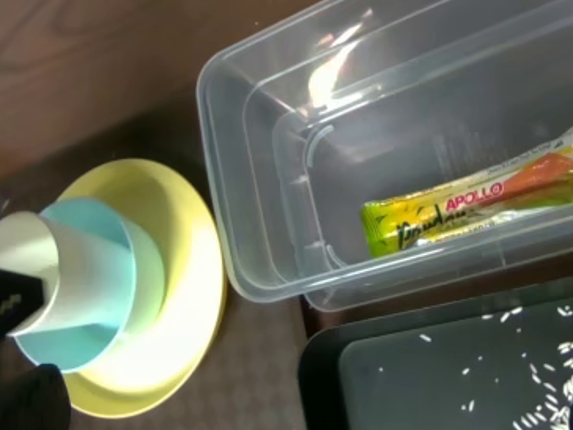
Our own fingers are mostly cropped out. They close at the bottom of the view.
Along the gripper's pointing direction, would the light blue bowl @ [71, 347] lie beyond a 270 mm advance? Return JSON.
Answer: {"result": false}
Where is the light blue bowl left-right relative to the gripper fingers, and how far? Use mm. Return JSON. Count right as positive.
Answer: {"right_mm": -167}
